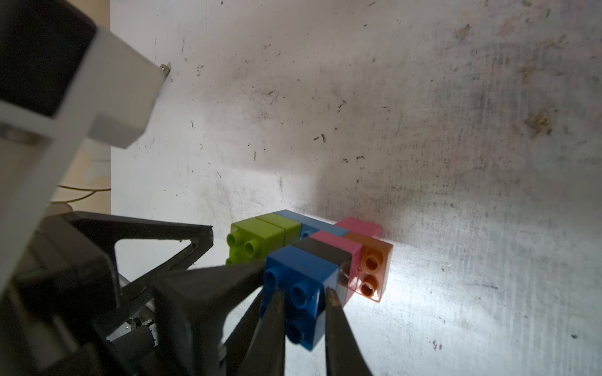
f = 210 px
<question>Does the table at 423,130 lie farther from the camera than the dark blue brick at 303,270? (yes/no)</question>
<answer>yes</answer>
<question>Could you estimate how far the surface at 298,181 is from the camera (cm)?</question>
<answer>23.1</answer>
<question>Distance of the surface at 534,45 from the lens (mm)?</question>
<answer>138</answer>
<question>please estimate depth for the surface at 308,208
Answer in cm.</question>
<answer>22.5</answer>
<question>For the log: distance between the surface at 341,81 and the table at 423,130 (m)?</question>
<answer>0.087</answer>
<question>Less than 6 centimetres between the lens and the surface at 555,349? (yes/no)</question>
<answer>no</answer>
